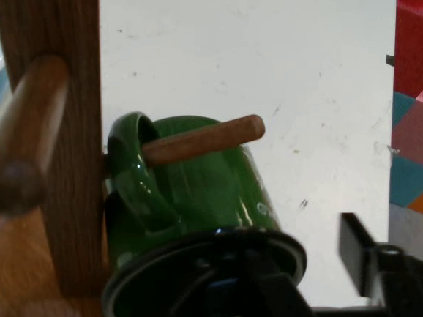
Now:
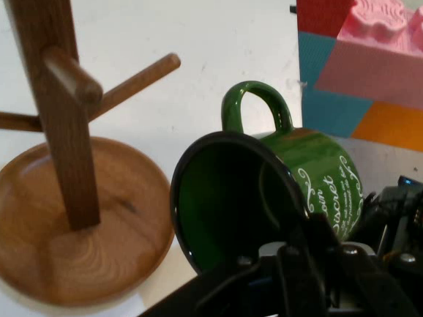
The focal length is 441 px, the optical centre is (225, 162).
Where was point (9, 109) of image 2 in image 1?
hidden
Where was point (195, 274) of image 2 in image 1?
out of view
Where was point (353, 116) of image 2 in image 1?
[415, 185]
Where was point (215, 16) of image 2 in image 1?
[298, 53]
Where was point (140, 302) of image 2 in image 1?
out of view
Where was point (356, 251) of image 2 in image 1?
on the gripper
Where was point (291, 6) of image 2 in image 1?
[388, 57]
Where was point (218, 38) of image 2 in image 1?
[298, 79]
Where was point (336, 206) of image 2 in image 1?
out of view
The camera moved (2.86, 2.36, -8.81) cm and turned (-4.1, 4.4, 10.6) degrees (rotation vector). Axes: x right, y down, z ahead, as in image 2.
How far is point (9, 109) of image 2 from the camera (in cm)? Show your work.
Match in image 1: hidden, so can't triangulate
Estimated depth ≈ 41.4 cm
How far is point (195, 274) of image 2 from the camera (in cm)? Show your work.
Match in image 1: out of view, so can't triangulate
Estimated depth ≈ 36.1 cm
